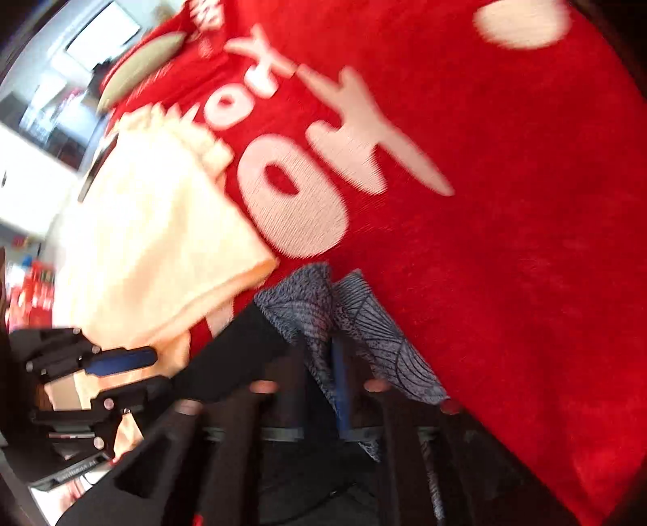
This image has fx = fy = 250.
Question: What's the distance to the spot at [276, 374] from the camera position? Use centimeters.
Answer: 8.9 centimeters.

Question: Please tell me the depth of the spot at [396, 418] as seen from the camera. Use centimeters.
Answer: About 6.3 centimeters.

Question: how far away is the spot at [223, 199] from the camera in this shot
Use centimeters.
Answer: I'd estimate 16.4 centimeters.

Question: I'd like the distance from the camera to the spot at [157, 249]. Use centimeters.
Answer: Looks like 15.5 centimeters.

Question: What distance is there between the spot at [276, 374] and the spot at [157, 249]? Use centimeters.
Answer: The distance is about 13.4 centimeters.

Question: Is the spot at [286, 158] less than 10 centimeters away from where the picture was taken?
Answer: No.

